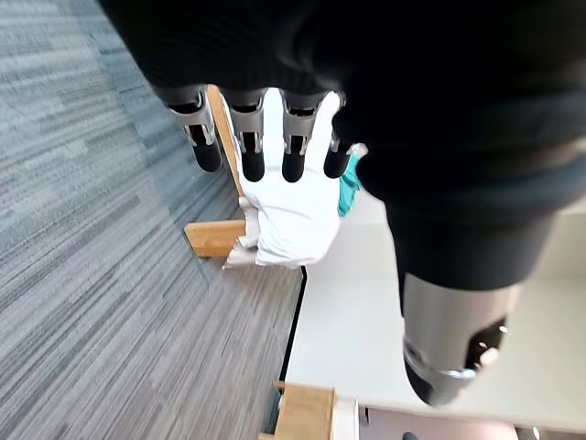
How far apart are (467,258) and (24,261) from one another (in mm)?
754

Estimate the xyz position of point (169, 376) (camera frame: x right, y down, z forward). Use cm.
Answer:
(-40.9, 44.2, 90.9)

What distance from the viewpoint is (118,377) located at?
740 mm

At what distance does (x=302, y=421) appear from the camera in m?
1.467

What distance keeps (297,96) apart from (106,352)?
841 millimetres

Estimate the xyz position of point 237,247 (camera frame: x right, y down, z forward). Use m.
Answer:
(-0.209, 0.036, 0.969)

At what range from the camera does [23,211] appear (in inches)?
21.95

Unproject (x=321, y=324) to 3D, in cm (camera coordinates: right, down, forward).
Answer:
(16.5, 65.0, 210.4)

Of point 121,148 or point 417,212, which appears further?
point 121,148

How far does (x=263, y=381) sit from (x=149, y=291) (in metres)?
0.991

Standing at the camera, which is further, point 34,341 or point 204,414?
point 204,414

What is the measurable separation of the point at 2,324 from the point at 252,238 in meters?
0.578

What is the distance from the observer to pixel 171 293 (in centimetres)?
92.7

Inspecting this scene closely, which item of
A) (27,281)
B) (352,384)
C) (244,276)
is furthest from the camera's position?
(352,384)

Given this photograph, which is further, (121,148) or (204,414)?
(204,414)

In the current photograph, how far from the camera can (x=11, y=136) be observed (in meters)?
0.542

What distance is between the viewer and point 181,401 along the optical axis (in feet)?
3.138

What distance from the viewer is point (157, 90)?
0.308 ft

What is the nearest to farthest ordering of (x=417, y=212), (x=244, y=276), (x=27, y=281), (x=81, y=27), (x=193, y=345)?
(x=417, y=212) → (x=27, y=281) → (x=81, y=27) → (x=193, y=345) → (x=244, y=276)

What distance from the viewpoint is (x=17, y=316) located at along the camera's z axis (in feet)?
1.777

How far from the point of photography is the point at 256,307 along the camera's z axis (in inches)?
59.86

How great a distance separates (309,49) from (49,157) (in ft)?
2.534

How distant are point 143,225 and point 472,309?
2.977 ft
